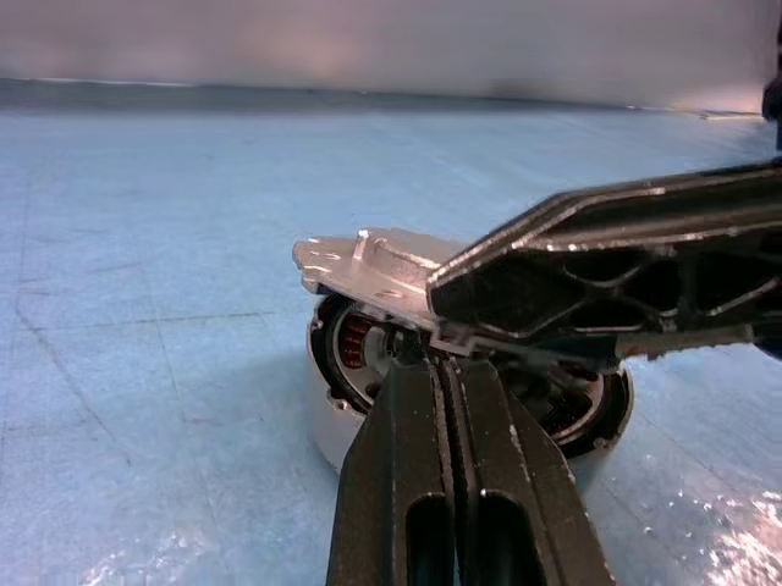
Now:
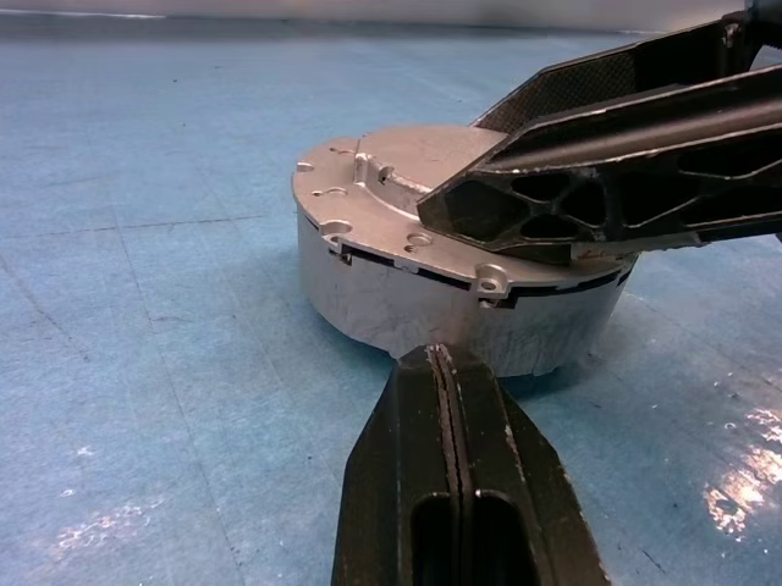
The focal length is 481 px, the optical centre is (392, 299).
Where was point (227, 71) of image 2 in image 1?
[257, 146]
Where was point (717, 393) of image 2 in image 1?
[708, 517]
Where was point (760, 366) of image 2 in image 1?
[750, 487]
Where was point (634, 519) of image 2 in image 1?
out of view
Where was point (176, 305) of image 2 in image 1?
[209, 407]
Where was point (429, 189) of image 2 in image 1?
moved
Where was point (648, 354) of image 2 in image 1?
[643, 471]
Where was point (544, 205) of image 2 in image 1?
moved
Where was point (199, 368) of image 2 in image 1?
[230, 475]
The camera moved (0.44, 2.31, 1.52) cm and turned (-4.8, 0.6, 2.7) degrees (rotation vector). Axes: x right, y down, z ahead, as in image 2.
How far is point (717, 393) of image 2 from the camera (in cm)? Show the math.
Same point in image 1: (708, 517)
Lens distortion: small
Corrected for the turn = (708, 517) rotated by (4.8, -0.6, -2.7) degrees = (700, 455)
Shift in y = 455 - 393 = 62 px
Pixels from centre = 455 - 299 = 156 px
Depth = (focal length · move down - pixels from centre · move ahead) / shift = (481 · 2.31 - 156 · 1.52) / 62 = (1111.11 - 237.12) / 62 = 873.99 / 62 = 14.1 cm
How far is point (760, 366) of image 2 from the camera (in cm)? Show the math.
Same point in image 1: (750, 487)
Lens distortion: small
Corrected for the turn = (750, 487) rotated by (4.8, -0.6, -2.7) degrees = (740, 425)
Shift in y = 425 - 366 = 59 px
Pixels from centre = 425 - 299 = 126 px
Depth = (focal length · move down - pixels from centre · move ahead) / shift = (481 · 2.31 - 126 · 1.52) / 59 = (1111.11 - 191.52) / 59 = 919.59 / 59 = 15.6 cm
